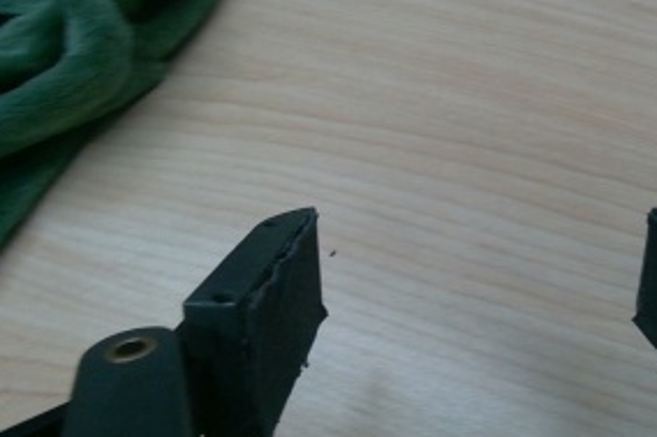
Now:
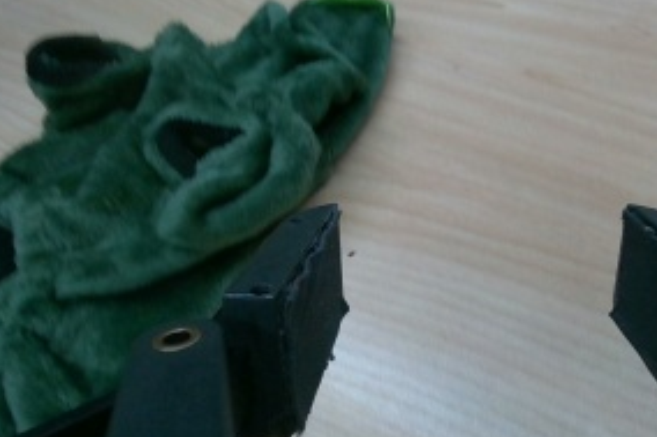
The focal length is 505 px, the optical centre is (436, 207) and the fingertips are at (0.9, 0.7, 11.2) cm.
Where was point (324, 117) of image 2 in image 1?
[139, 1]
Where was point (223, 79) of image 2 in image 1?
out of view
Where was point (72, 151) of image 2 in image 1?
out of view
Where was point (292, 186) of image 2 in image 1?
[96, 69]
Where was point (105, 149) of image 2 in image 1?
out of view
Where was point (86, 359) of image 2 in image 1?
out of view
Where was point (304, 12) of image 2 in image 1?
out of view
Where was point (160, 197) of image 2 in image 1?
out of view
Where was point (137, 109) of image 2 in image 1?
out of view
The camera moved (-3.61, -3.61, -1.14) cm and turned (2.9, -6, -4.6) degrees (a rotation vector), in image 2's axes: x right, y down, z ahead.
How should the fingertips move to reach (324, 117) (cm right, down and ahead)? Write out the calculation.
In image 1: (139, 1)
Lens distortion: small
Without the rotation = (139, 1) rotated by (-2.9, 6, 4.6) degrees = (226, 20)
Shift in x = 226 - 324 = -98 px
Pixels from centre = 226 - 436 = -210 px
Depth = (focal length · move right - pixels from centre · move ahead) / shift = (505 · (-3.61) - (-210) · (-1.14)) / (-98) = (-1823.05 - 239.4) / (-98) = -2062.45 / (-98) = 21.0 cm
Right of the camera = (x - centre x) · depth / focal length = (324 - 436) · 21.0 / 505 = -4.7 cm
Down from the camera = (y - centre y) · depth / focal length = (117 - 207) · 21.0 / 505 = -3.7 cm
From the fingertips = (right, down, depth) - fingertips = (-4.7, -3.7, 21.0) - (0.9, 0.7, 11.2) = (-5.6, -4.4, 9.8) cm
If I closed now, would that point be between the fingertips? no
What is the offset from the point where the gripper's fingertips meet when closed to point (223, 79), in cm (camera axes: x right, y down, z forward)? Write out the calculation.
In image 1: out of view, so can't triangulate
Estimated depth ≈ 25.1 cm
Right of the camera = (x - centre x) · depth / focal length = (223 - 436) · 25.1 / 505 = -10.6 cm
Down from the camera = (y - centre y) · depth / focal length = (79 - 207) · 25.1 / 505 = -6.4 cm
From the fingertips = (right, down, depth) - fingertips = (-10.6, -6.4, 25.1) - (0.9, 0.7, 11.2) = (-11.5, -7.1, 13.9) cm
If I closed now, would that point be between the fingertips? no
